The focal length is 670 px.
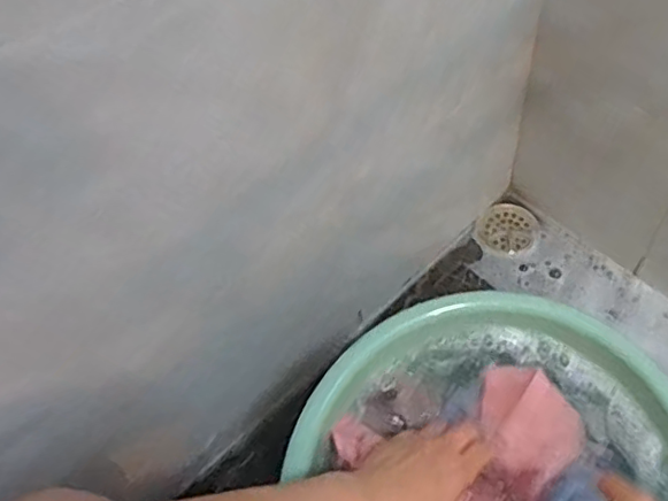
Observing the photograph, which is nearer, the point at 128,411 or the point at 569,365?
the point at 569,365

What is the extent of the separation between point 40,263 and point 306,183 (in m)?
0.224

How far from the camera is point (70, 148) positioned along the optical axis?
44.1 centimetres

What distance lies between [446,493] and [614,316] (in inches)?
20.85

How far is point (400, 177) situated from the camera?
73.0 cm

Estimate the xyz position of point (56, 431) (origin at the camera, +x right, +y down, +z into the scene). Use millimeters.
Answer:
(-210, 143, 597)

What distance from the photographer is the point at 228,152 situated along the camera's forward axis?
0.528m

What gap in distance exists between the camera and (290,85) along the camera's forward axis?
527mm

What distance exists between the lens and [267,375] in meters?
0.790

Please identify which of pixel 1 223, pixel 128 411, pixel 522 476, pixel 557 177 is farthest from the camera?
pixel 557 177

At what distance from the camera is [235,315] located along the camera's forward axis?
2.202ft

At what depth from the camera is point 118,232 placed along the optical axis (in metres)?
0.504

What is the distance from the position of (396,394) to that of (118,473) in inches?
11.94

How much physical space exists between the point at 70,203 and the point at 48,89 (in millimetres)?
82

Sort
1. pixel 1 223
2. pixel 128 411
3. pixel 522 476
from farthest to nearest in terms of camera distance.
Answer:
pixel 128 411 > pixel 522 476 > pixel 1 223

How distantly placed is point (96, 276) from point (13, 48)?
17.9 cm

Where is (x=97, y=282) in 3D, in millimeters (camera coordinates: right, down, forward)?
(-158, 21, 517)

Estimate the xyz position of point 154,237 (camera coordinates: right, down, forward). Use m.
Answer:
(-0.124, -0.010, 0.528)

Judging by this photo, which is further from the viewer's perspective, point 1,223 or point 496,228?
point 496,228

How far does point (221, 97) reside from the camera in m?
0.490

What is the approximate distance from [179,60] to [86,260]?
15.1 centimetres

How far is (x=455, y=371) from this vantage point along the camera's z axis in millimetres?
573

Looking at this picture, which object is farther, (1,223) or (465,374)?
(465,374)
